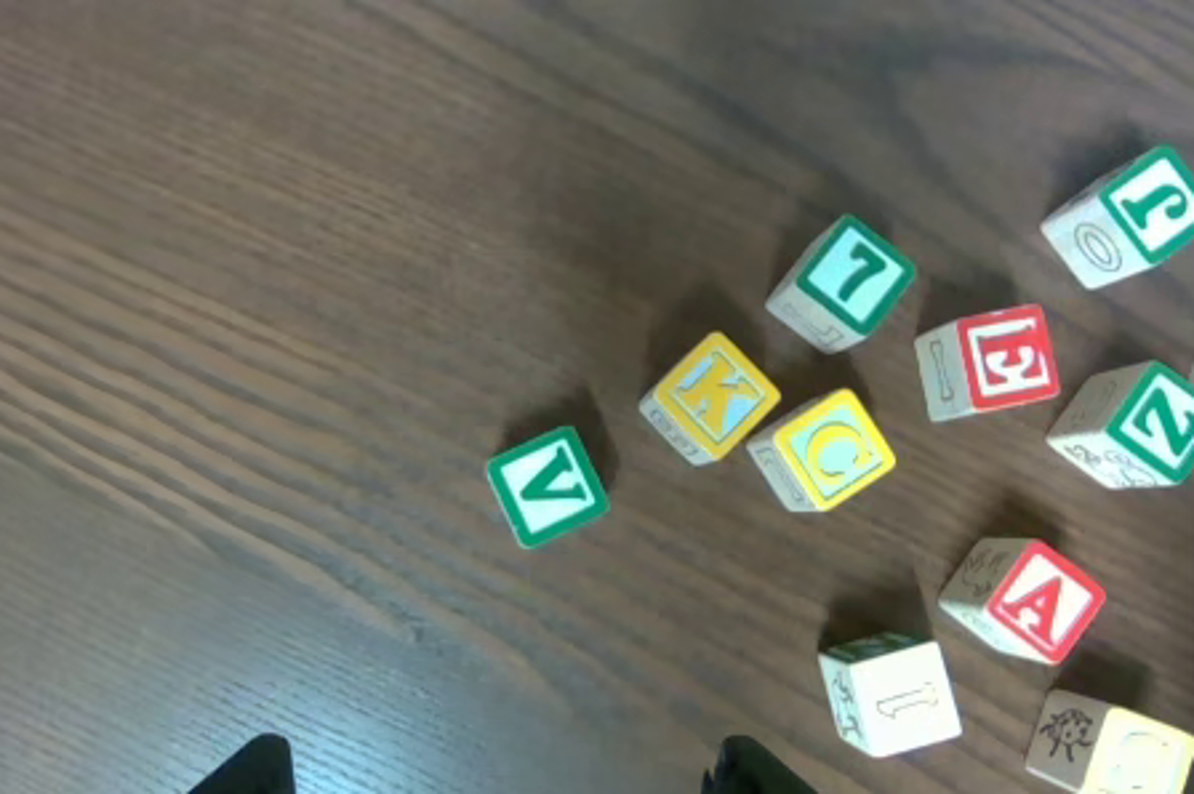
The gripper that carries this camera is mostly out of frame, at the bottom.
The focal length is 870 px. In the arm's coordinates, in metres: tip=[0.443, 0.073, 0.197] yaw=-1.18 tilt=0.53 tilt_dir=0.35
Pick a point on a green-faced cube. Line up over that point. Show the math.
Green-faced cube: at (1136, 427)
Going straight down, the gripper lands at: (475, 625)
Gap right in the image: about 0.209 m
Gap up in the image: about 0.066 m
Image right, in the arm's axes = (cos(yaw), sin(yaw)) = (cos(-1.18), sin(-1.18)) = (0.381, -0.925)
Image up, in the arm's axes = (-sin(yaw), cos(yaw)) = (0.925, 0.381)
Move = gap right * image right + gap up * image up = 0.209 * (0.381, -0.925) + 0.066 * (0.925, 0.381) = (0.141, -0.168) m
Target = tip + move = (0.443, 0.073) + (0.141, -0.168) = (0.584, -0.095) m
Distance to move = sqrt(0.141^2 + (-0.168)^2) = 0.219 m
Lined up to begin with (within 0.02 m)? 0.219 >= 0.02, so no
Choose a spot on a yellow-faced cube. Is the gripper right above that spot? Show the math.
Yellow-faced cube: at (710, 400)
Going straight down, the gripper lands at: (475, 625)
Gap right in the image: about 0.072 m
Gap up in the image: about 0.073 m
Image right, in the arm's axes = (cos(yaw), sin(yaw)) = (cos(-1.18), sin(-1.18)) = (0.381, -0.925)
Image up, in the arm's axes = (-sin(yaw), cos(yaw)) = (0.925, 0.381)
Move = gap right * image right + gap up * image up = 0.072 * (0.381, -0.925) + 0.073 * (0.925, 0.381) = (0.095, -0.039) m
Target = tip + move = (0.443, 0.073) + (0.095, -0.039) = (0.538, 0.034) m
Distance to move = sqrt(0.095^2 + (-0.039)^2) = 0.103 m
Lined up (within 0.02 m)? 0.103 >= 0.02, so no
